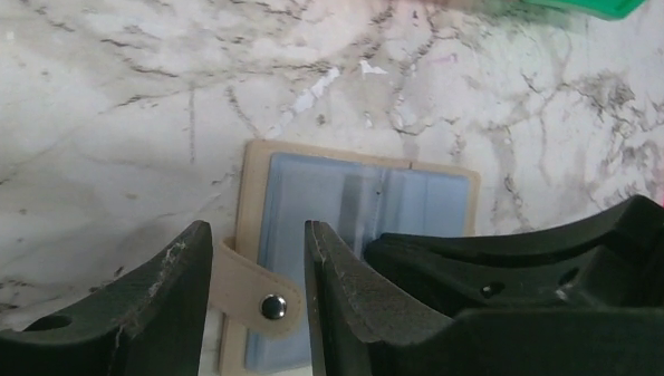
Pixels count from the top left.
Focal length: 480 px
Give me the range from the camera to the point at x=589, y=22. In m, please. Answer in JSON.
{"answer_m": 0.38}

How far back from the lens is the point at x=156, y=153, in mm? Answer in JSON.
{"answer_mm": 177}

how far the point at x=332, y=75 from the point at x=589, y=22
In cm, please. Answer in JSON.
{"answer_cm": 26}

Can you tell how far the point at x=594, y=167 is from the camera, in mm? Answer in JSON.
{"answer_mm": 412}

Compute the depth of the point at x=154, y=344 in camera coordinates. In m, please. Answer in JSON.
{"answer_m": 0.07}

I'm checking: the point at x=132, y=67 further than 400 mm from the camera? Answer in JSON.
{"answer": false}

